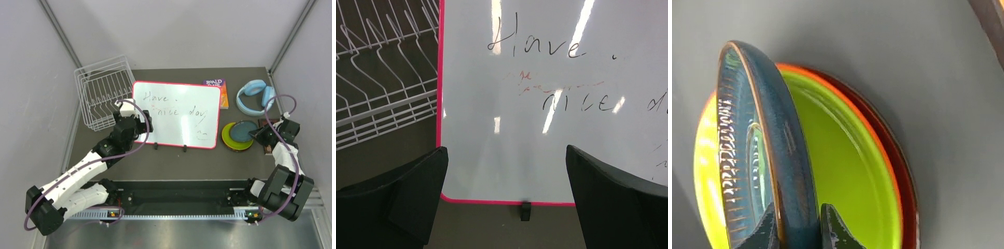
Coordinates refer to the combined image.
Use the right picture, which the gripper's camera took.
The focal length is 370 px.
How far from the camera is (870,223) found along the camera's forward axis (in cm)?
16.9

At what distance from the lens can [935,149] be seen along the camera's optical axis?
17.7 cm

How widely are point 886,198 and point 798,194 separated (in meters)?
0.07

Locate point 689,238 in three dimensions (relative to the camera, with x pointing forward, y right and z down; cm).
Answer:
(31.1, -13.3, 10.1)

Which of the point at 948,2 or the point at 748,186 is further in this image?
the point at 748,186

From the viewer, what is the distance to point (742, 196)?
0.698 ft

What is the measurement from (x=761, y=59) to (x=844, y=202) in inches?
3.33

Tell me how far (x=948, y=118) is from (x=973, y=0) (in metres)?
0.05

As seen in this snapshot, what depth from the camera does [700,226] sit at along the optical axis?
0.978 feet

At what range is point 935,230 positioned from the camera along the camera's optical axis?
0.18 m

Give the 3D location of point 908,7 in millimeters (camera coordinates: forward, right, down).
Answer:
(175, 32, -53)

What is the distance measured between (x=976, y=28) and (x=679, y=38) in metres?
0.21

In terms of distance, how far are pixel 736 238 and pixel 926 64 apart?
147 mm

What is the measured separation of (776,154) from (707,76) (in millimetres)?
179

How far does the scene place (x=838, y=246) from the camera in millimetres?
96

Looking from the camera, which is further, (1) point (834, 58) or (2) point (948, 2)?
(1) point (834, 58)

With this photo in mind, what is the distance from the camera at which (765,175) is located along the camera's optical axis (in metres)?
0.20

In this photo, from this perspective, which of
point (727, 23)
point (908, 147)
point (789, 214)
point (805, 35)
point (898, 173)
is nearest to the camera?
point (789, 214)

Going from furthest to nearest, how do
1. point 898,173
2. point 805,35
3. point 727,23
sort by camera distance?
point 727,23, point 805,35, point 898,173

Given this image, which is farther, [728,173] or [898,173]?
[728,173]

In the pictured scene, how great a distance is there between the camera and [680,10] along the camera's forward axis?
26.6cm

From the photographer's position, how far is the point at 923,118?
0.18 meters

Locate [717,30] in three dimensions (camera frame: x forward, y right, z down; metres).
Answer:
(0.248, -0.081, -0.063)
